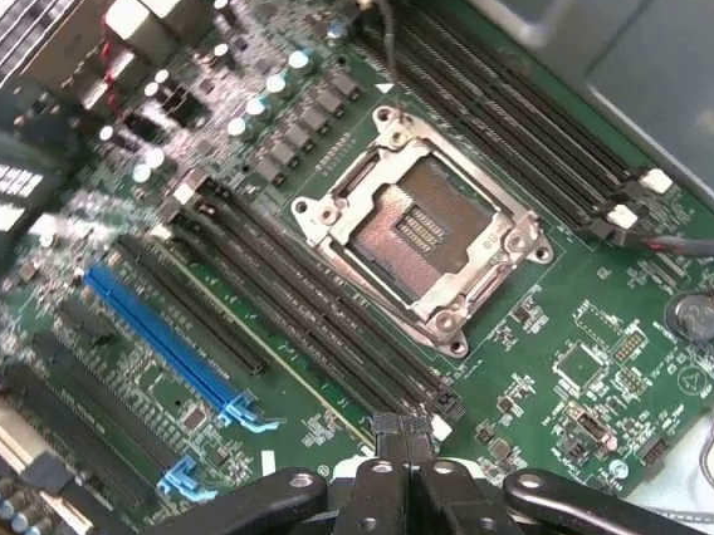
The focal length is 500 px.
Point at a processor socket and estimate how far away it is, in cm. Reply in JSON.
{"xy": [416, 226], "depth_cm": 22.2}
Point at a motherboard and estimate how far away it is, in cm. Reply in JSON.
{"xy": [335, 217], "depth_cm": 21.9}
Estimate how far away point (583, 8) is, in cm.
17.9
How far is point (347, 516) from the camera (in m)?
0.09
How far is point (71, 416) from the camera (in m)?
0.23
